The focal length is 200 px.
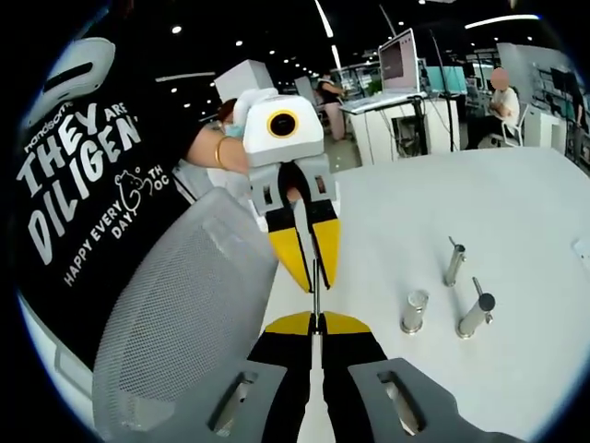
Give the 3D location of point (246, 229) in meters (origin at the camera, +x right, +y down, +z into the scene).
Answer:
(-0.104, 0.006, 0.322)

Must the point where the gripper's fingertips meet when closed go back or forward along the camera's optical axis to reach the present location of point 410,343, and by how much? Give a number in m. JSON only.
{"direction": "forward", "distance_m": 0.034}

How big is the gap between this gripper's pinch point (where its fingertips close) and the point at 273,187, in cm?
11.2

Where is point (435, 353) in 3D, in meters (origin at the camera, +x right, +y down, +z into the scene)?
(0.132, 0.133, 0.137)

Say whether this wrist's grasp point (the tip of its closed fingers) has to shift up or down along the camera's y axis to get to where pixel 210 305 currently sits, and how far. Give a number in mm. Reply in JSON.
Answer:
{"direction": "down", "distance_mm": 46}

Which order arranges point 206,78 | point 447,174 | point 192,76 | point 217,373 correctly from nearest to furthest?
point 217,373 < point 447,174 < point 192,76 < point 206,78

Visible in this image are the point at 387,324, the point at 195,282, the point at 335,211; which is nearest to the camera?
the point at 335,211

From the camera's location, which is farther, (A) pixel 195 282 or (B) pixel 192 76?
(B) pixel 192 76

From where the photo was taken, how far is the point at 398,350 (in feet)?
0.522

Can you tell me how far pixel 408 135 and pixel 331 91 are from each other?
64.35 inches

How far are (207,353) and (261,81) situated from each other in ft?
14.929

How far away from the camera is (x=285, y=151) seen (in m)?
0.177

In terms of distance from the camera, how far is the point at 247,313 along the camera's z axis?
0.266 metres

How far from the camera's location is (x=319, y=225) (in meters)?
0.146

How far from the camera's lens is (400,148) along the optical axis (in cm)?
221.2

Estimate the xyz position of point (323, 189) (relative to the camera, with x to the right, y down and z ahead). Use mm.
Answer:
(14, -32, 170)

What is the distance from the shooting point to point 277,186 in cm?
17.2

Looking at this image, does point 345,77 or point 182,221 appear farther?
point 345,77

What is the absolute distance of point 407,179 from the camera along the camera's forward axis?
1.324 ft

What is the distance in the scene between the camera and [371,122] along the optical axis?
1629 millimetres

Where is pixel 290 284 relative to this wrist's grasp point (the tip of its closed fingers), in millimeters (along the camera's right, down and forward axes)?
(-29, 26, 157)

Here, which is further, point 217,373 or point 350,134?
point 350,134

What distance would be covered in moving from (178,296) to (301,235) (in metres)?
0.244

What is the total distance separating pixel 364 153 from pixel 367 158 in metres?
0.056

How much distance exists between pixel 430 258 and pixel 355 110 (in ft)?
1.526

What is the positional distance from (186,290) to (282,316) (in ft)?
0.438

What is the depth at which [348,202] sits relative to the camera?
0.408 metres
